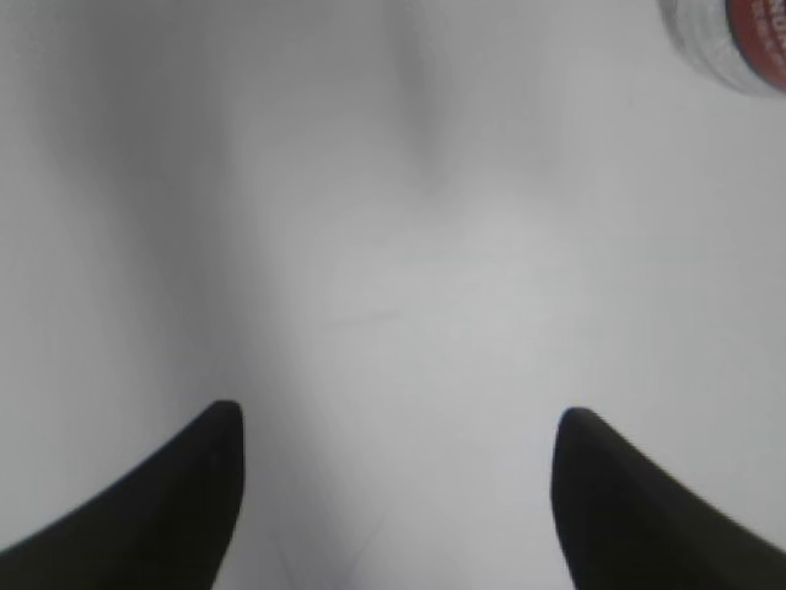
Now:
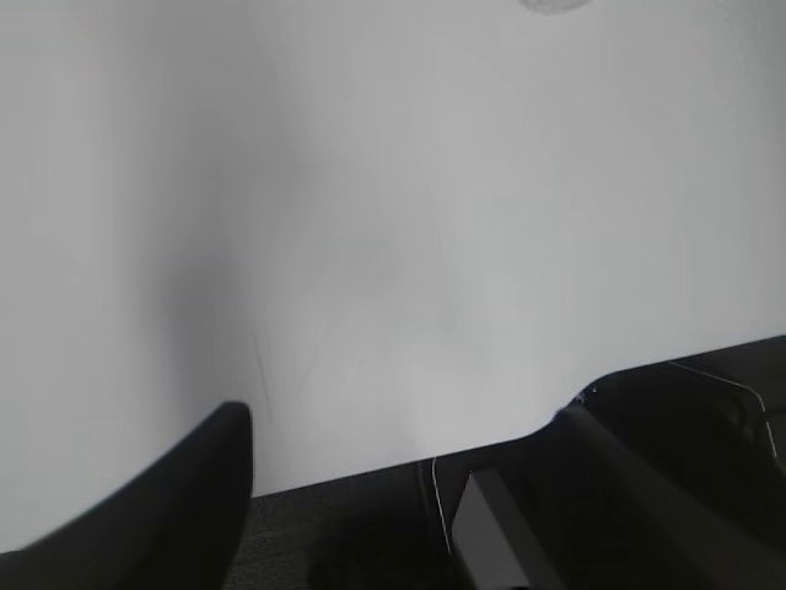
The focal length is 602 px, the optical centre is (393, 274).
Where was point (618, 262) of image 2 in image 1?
[771, 455]
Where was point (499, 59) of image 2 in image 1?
[637, 162]
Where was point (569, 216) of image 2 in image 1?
[713, 397]
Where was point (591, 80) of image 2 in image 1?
[784, 196]
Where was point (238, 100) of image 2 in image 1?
[219, 232]
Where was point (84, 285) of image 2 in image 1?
[39, 484]
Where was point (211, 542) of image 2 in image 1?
on the gripper
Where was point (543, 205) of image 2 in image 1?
[677, 382]
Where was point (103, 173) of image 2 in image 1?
[33, 343]
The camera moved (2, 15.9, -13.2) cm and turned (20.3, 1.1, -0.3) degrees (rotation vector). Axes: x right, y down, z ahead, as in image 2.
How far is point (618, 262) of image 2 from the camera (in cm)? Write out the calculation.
In image 1: (771, 455)
Lens distortion: small
With the camera's turn undone = (771, 455) rotated by (-20.3, -1.1, 0.3) degrees = (826, 726)
Disparity in y = 726 - 262 = 464 px
Pixels from centre = 726 - 274 = 452 px
Depth = (focal length * move down - pixels from centre * move ahead) / disparity = (602 * 15.9 - 452 * (-13.2)) / 464 = (9571.8 - (-5966.4)) / 464 = 15538.2 / 464 = 33.5 cm
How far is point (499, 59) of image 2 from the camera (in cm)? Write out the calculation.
In image 1: (637, 162)
Lens distortion: small
With the camera's turn undone = (637, 162) rotated by (-20.3, -1.1, 0.3) degrees = (623, 379)
Disparity in y = 379 - 59 = 320 px
Pixels from centre = 379 - 274 = 105 px
Depth = (focal length * move down - pixels from centre * move ahead) / disparity = (602 * 15.9 - 105 * (-13.2)) / 320 = (9571.8 - (-1386)) / 320 = 10957.8 / 320 = 34.2 cm
